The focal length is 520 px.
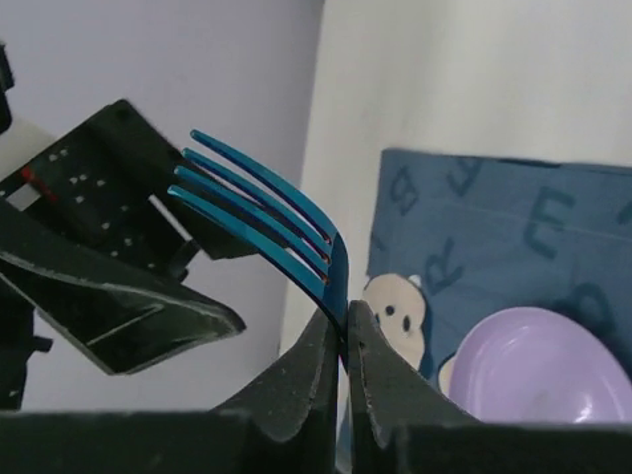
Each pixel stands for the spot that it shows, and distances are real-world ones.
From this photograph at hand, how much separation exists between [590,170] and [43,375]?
0.799m

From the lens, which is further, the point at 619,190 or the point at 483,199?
the point at 483,199

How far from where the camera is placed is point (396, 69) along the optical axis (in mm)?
658

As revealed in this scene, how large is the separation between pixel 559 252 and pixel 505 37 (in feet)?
0.734

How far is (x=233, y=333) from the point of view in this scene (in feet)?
0.730

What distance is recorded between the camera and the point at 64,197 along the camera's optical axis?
25.9 centimetres

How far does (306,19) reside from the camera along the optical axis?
2.933 feet

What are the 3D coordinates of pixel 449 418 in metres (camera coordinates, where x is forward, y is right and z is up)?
(0.070, 0.018, -0.025)

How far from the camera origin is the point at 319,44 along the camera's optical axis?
0.843m

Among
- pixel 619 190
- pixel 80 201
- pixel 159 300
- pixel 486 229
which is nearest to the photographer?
pixel 159 300

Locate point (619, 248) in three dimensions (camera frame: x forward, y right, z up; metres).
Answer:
(0.385, 0.236, -0.009)

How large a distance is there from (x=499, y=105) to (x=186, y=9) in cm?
53.1

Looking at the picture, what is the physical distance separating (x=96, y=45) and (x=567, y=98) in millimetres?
640

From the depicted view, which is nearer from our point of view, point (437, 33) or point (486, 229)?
point (486, 229)

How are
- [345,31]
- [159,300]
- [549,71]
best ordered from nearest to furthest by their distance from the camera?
[159,300]
[549,71]
[345,31]

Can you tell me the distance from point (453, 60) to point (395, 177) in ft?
0.509

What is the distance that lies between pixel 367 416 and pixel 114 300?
19.7cm

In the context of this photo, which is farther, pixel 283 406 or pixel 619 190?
pixel 619 190

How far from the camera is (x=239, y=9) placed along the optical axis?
0.842m

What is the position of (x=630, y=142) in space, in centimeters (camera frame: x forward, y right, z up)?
(38.5, 24.5, 7.4)

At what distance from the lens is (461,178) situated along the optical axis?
542 millimetres

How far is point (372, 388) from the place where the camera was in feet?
0.276

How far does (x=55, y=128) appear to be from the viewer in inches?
29.85
